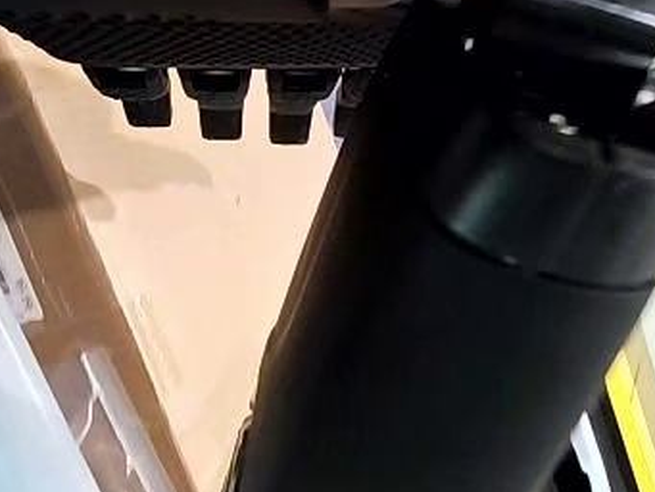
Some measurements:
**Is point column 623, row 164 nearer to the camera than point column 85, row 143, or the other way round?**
point column 623, row 164

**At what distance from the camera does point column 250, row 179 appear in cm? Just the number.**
31.1

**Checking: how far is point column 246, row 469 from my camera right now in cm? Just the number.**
7.5

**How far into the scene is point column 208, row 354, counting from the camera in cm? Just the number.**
27.0

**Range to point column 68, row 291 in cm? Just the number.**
24.6

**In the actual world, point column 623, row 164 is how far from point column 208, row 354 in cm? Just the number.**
24.0

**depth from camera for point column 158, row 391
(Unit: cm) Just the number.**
24.6

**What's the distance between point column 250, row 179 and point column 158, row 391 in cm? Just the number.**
12.0

